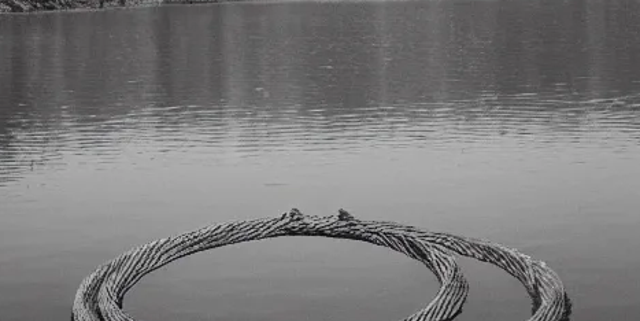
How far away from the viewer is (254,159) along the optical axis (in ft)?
57.4

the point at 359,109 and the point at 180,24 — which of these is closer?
the point at 359,109

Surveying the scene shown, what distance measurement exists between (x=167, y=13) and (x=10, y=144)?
186 feet

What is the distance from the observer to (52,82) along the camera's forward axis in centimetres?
2940

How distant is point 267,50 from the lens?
128 feet

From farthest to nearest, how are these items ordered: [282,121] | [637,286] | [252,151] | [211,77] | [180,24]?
[180,24] → [211,77] → [282,121] → [252,151] → [637,286]

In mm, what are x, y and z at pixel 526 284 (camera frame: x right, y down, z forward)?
(1874, 1122, 10475)

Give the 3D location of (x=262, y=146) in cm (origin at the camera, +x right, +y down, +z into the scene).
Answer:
(-92, -24, 1875)

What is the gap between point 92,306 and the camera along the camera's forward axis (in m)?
10.3

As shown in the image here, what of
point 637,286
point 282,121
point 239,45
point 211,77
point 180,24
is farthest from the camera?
point 180,24

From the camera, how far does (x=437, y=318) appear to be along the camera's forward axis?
9.61m

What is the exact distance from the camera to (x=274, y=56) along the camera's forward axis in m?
36.0

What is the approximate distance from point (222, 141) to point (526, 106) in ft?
21.4

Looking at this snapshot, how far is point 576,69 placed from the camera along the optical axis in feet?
97.0

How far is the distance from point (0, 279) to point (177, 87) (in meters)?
16.8

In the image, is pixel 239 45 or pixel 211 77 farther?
pixel 239 45

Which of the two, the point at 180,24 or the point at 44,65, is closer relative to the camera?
the point at 44,65

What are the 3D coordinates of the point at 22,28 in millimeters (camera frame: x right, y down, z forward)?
(-13930, -6235, 55244)

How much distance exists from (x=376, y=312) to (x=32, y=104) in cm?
1643

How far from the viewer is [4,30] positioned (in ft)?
174

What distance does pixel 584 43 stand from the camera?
1527 inches

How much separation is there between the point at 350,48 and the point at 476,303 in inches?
1132

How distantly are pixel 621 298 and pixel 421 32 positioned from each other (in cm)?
3669
